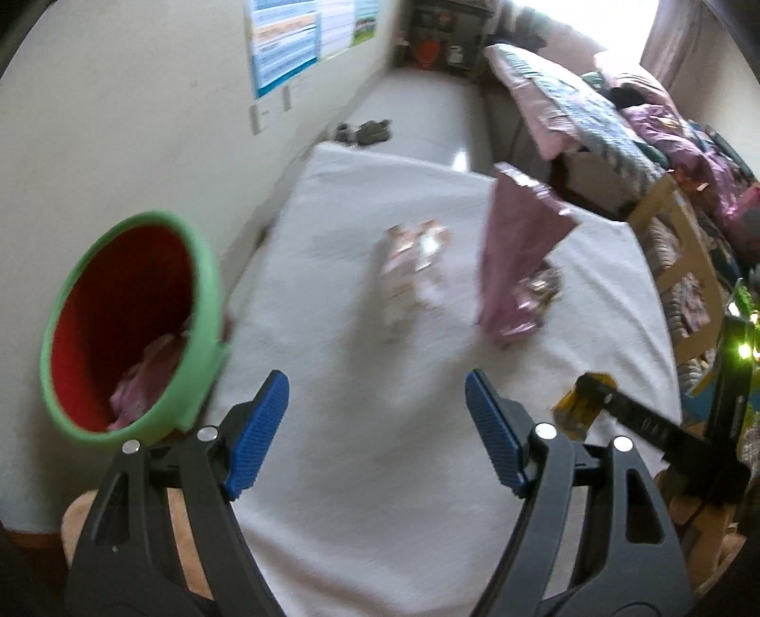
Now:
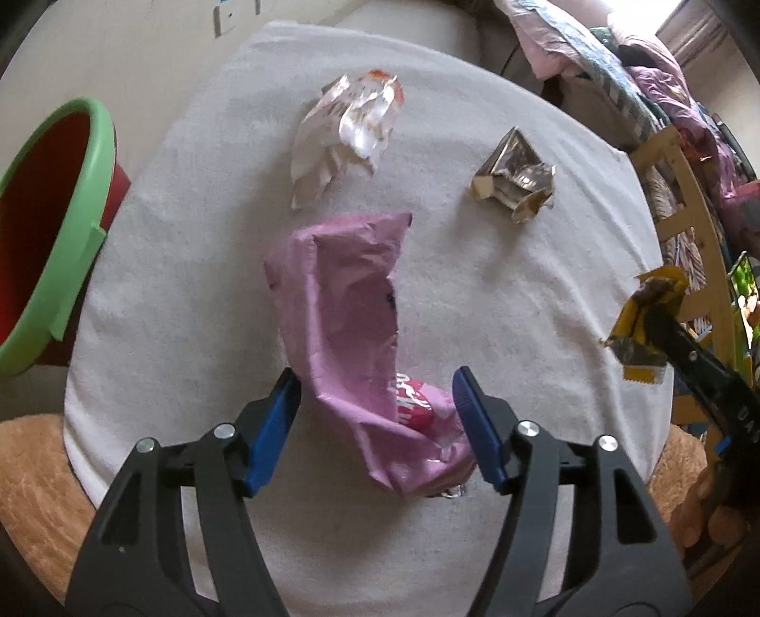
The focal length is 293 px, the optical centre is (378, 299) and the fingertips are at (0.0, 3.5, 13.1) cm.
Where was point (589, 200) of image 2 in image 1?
[593, 287]
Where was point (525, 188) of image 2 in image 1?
[538, 290]
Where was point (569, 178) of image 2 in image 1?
[575, 273]
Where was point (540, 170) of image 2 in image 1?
[550, 273]
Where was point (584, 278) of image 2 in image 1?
[590, 355]
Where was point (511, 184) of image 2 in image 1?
[528, 289]
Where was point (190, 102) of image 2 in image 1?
[275, 234]
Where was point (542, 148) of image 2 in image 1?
[551, 253]
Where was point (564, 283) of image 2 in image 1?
[572, 363]
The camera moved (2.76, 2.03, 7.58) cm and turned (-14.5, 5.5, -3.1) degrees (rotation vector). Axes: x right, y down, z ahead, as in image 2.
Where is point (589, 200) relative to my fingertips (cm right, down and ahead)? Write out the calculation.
In image 1: (593, 287)
Lens distortion: significant, but it mostly cancels in the depth
With the camera's turn undone = (593, 287) rotated by (14.5, -5.5, 3.1) degrees = (562, 224)
Shift in x = 562 - 589 = -27 px
Pixels from centre = 562 - 378 = 184 px
Depth = (focal length × move right - pixels from centre × move ahead) / shift = (293 × 2.76 - 184 × 7.58) / (-27) = (808.68 - 1394.72) / (-27) = -586.04 / (-27) = 21.7 cm
Right of the camera ≈ 20.4 cm
Down from the camera ≈ -9.5 cm
Offset = (right, down, depth) - fingertips = (20.4, -9.5, 21.7) - (0.0, 3.5, 13.1) = (20.4, -13.0, 8.6) cm
Between the fingers? no
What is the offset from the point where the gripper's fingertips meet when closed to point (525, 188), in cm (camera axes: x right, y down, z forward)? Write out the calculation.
In image 1: (538, 290)
Lens distortion: too large to triangulate
Depth ≈ 16.0 cm
Right of the camera ≈ 9.4 cm
Down from the camera ≈ -7.1 cm
Offset = (right, down, depth) - fingertips = (9.4, -7.1, 16.0) - (0.0, 3.5, 13.1) = (9.4, -10.6, 2.9) cm
Between the fingers? no
